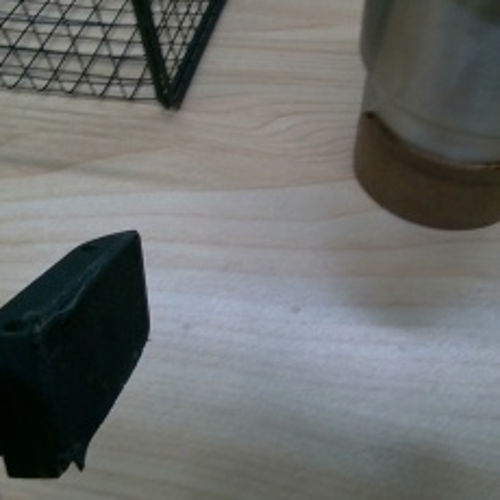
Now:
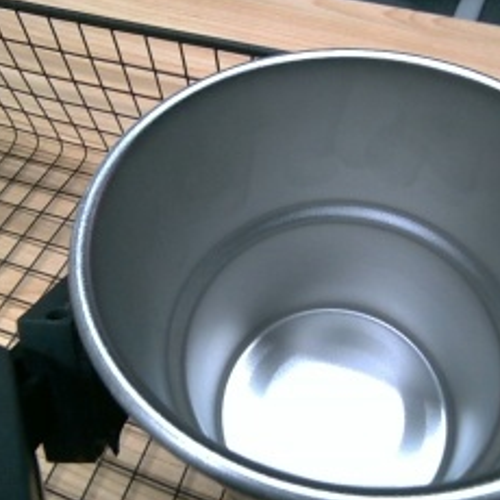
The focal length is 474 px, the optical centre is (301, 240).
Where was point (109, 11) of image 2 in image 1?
out of view
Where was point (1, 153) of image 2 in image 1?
out of view
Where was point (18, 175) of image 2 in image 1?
out of view
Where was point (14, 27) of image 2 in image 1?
out of view
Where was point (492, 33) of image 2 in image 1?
out of view
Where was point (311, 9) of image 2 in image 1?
out of view
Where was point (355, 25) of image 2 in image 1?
out of view
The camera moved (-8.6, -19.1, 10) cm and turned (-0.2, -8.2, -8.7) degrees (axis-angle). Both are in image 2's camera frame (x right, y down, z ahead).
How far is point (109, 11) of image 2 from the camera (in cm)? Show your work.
Match in image 1: out of view, so can't triangulate
Depth by eye ≈ 29.5 cm
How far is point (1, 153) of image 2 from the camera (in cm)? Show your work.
Match in image 1: out of view, so can't triangulate
Depth by eye ≈ 22.4 cm
